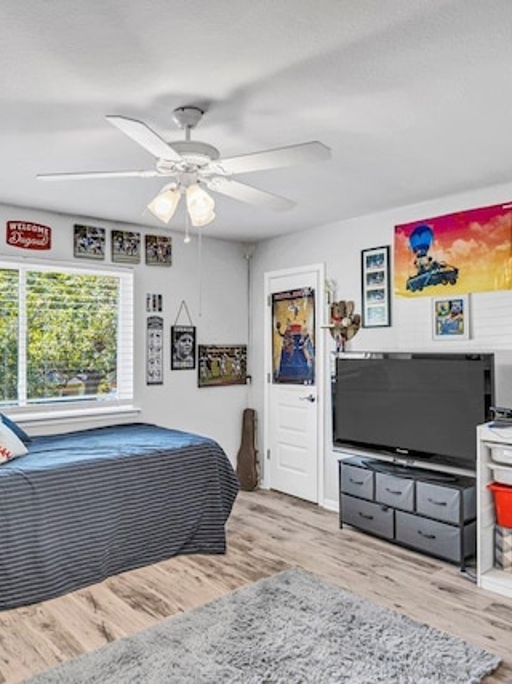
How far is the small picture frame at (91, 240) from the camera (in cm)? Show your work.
Opposite edges: (89, 225), (89, 260)
Actual size ≈ 28.2 cm
Size in the image = 260 - 225 = 35 px
Focal length ≈ 530 px
Distance = focal length · actual size / size in the image = 530 · 28.2 / 35 = 427.0 cm
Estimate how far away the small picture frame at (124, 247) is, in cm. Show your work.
Opposite edges: (126, 230), (126, 263)
Actual size ≈ 28.4 cm
Size in the image = 263 - 230 = 33 px
Distance = focal length · actual size / size in the image = 530 · 28.4 / 33 = 456.1 cm
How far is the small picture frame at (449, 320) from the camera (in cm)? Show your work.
Opposite edges: (451, 297), (451, 339)
Actual size ≈ 29.7 cm
Size in the image = 339 - 297 = 42 px
Distance = focal length · actual size / size in the image = 530 · 29.7 / 42 = 374.8 cm
